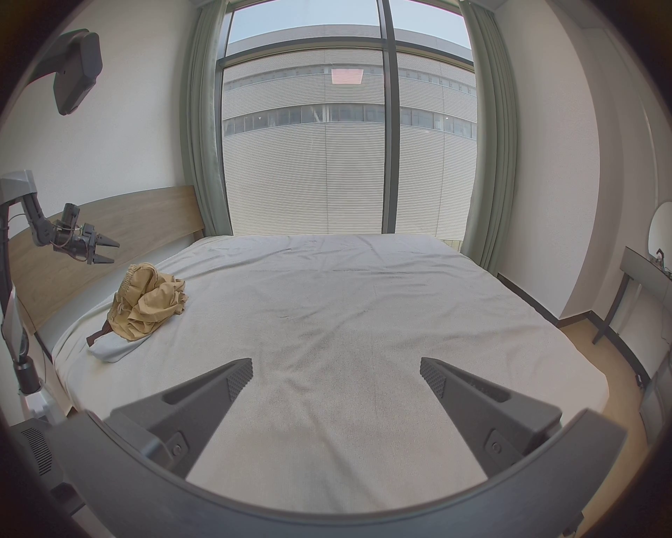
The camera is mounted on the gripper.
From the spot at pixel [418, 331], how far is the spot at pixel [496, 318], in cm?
About 29.0cm

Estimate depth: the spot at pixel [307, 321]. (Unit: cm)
About 48.8cm

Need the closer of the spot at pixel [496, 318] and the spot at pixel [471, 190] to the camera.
The spot at pixel [496, 318]

